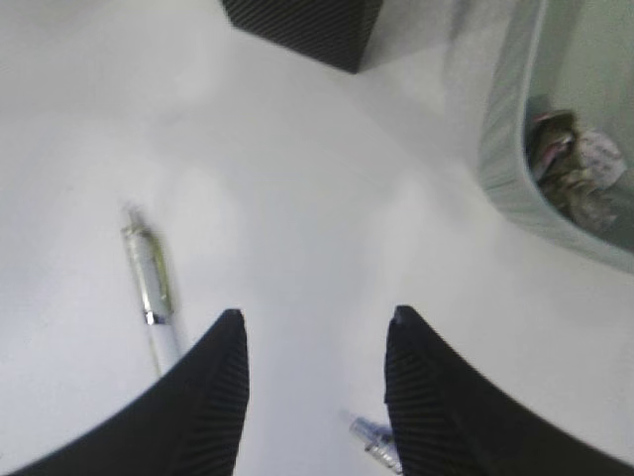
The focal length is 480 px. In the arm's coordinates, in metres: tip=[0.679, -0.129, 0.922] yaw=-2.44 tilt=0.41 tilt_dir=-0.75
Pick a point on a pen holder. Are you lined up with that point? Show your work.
Pen holder: pixel (327, 30)
Where the gripper would land: (323, 264)
Offset right in the picture ≈ 0.003 m
Offset up in the picture ≈ 0.106 m
Picture right, in the arm's axes = (cos(yaw), sin(yaw)) = (cos(-2.44), sin(-2.44)) = (-0.764, -0.645)
Picture up, in the arm's axes = (-sin(yaw), cos(yaw)) = (0.645, -0.764)
Move = offset right * picture right + offset up * picture up = 0.003 * (-0.764, -0.645) + 0.106 * (0.645, -0.764) = (0.066, -0.083) m
Goal = tip + move = (0.679, -0.129) + (0.066, -0.083) = (0.745, -0.212) m
Distance to move = sqrt(0.066^2 + (-0.083)^2) = 0.106 m
Lined up (within 0.02 m)? 0.106 >= 0.02, so no
